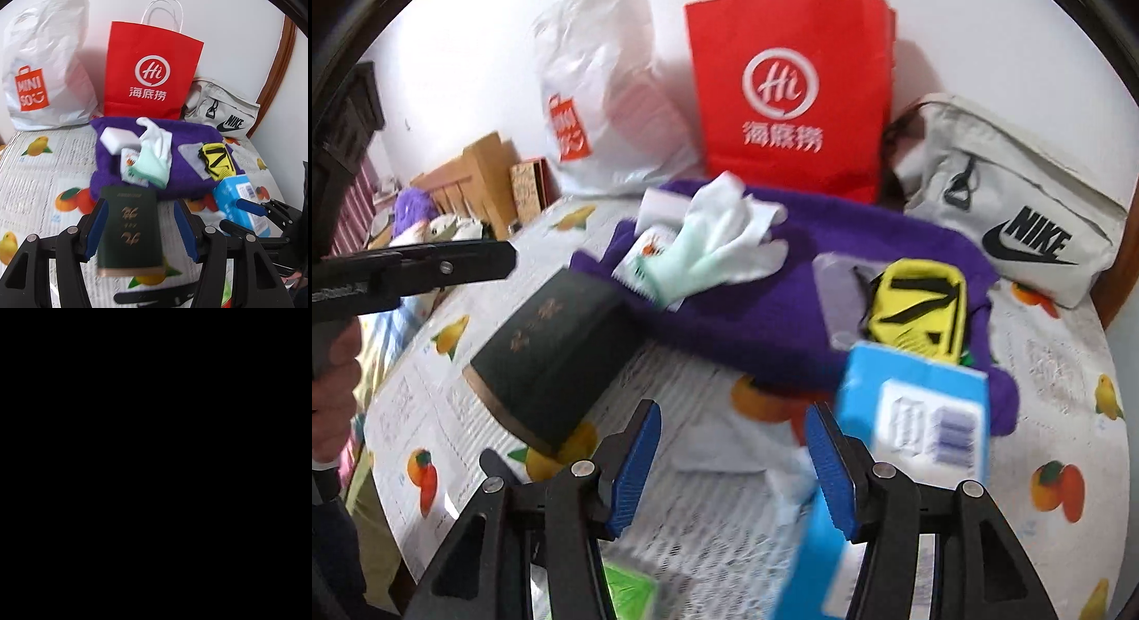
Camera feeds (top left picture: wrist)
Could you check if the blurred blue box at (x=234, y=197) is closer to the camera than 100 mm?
no
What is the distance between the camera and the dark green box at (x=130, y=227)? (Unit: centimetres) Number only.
15.3
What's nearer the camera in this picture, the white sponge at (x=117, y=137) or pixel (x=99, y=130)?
white sponge at (x=117, y=137)
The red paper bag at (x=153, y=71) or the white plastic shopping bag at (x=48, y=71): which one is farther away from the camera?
red paper bag
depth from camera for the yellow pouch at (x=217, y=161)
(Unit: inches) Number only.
13.3
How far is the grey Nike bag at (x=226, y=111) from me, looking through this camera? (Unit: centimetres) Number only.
42.5
